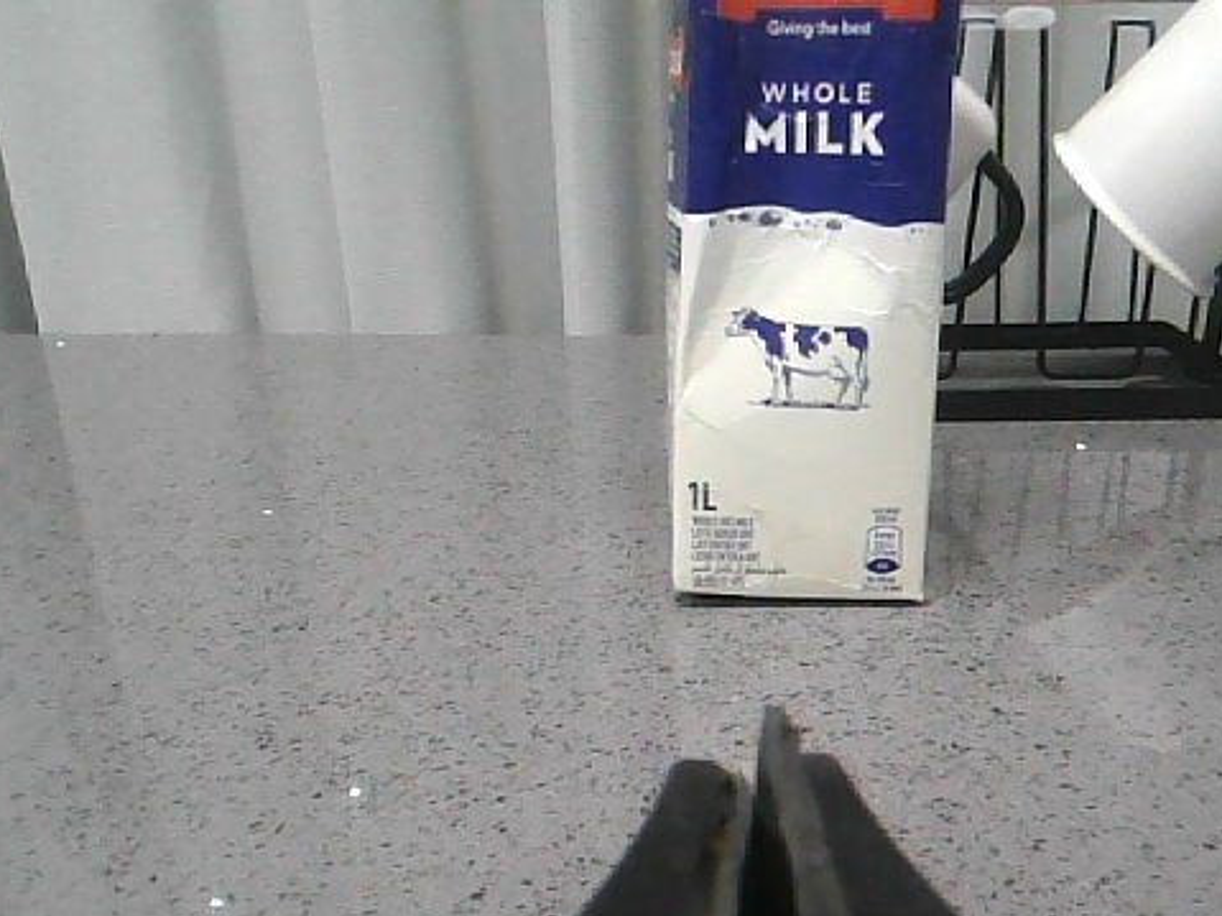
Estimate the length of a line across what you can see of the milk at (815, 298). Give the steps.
Actual size ≈ 7.2 cm
Endpoints: (670, 296), (940, 300)
Size in pixels = √((940 - 670)² + (300 - 296)²) = 270 px
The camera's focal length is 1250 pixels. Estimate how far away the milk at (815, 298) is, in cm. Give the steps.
Distance from the camera = focal length × actual size / size in pixels = 1250 × 7.2 / 270 = 33.3 cm
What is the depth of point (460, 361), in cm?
65.5
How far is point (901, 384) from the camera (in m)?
0.339
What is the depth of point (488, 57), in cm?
65.8
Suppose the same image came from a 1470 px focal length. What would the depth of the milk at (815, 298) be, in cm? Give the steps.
Distance from the camera = focal length × actual size / size in pixels = 1470 × 7.2 / 270 = 39.2 cm
